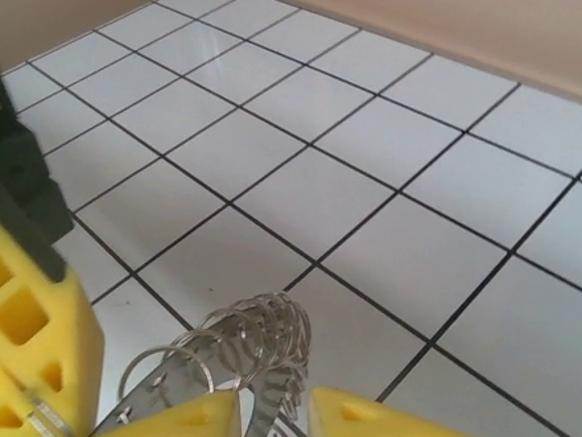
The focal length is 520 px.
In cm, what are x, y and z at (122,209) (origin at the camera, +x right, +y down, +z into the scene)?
(-14.8, -0.8, 44.8)

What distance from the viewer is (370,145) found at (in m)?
0.48

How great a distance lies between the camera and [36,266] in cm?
11.7

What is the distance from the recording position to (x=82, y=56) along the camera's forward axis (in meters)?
0.65

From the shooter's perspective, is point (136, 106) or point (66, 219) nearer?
point (66, 219)

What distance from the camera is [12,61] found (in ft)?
2.19

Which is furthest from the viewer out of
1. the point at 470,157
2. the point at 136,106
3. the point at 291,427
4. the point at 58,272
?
the point at 136,106

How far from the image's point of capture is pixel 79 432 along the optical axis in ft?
0.35

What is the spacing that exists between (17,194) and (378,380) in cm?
23.9

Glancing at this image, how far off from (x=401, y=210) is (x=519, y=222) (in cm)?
8.7

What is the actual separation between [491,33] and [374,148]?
208 mm

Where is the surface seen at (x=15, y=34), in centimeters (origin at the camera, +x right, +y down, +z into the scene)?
(-37.8, -25.1, 69.2)

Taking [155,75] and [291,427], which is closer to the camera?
[291,427]

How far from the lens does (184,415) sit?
0.08m

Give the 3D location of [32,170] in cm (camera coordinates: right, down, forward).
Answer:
(-8.4, -1.5, 16.4)

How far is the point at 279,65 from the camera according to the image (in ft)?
1.93

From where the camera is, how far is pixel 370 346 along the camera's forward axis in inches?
13.36

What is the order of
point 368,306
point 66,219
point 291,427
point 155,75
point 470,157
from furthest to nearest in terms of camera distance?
point 155,75 > point 470,157 > point 368,306 > point 291,427 > point 66,219

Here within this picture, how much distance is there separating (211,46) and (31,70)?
0.23 m

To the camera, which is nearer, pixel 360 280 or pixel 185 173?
pixel 360 280

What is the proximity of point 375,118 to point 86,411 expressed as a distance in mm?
437

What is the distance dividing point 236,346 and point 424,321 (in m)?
0.24

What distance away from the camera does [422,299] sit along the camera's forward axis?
0.36 m
